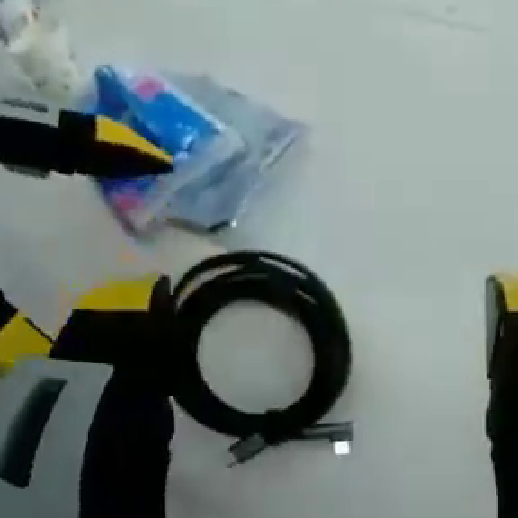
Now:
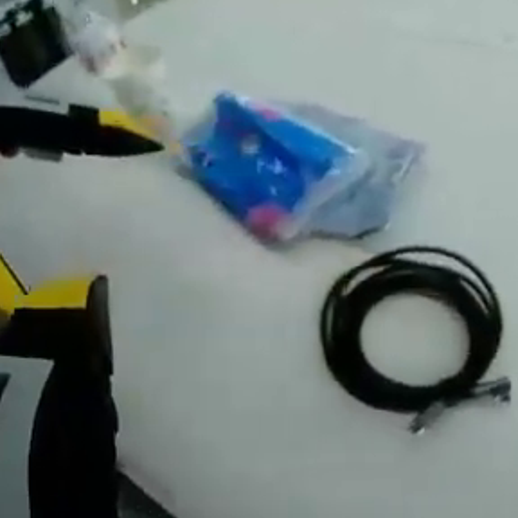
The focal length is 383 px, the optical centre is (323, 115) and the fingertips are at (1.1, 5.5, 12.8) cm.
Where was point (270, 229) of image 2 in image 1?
[126, 216]
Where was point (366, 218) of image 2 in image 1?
[222, 208]
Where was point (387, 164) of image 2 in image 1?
[263, 146]
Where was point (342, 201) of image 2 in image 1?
[205, 187]
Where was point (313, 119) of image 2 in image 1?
[194, 93]
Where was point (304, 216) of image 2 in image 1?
[159, 202]
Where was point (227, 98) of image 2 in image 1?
[105, 71]
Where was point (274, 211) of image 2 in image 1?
[129, 195]
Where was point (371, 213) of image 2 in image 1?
[229, 202]
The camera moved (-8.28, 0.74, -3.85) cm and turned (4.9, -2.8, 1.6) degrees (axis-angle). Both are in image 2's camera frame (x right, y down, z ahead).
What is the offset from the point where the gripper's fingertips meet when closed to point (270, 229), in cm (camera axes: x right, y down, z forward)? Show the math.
Match in image 1: (126, 216)
Lens distortion: too large to triangulate
Depth by eye: about 26.5 cm
Right of the camera: about -3.8 cm
Down from the camera: about 8.2 cm
Offset = (right, down, depth) - fingertips = (-3.8, 8.2, 26.5) - (1.1, 5.5, 12.8) = (-4.9, 2.7, 13.7) cm
Between the fingers? no
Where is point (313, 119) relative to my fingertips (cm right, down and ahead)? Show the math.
Match in image 1: (194, 93)
Lens distortion: small
Without the rotation = (194, 93) rotated by (-4.9, 2.8, -1.6) degrees = (215, 129)
Shift in x = 215 - 313 = -98 px
Pixels from centre = 215 - 323 = -108 px
Depth = (focal length * move right - pixels from centre * move ahead) / shift = (383 * (-8.28) - (-108) * (-3.85)) / (-98) = (-3171.24 - 415.8) / (-98) = -3587.04 / (-98) = 36.6 cm
Right of the camera = (x - centre x) * depth / focal length = (313 - 323) * 36.6 / 383 = -1.0 cm
Down from the camera = (y - centre y) * depth / focal length = (119 - 115) * 36.6 / 383 = 0.4 cm
Offset = (right, down, depth) - fingertips = (-1.0, 0.4, 36.6) - (1.1, 5.5, 12.8) = (-2.1, -5.1, 23.8) cm
Between the fingers? no
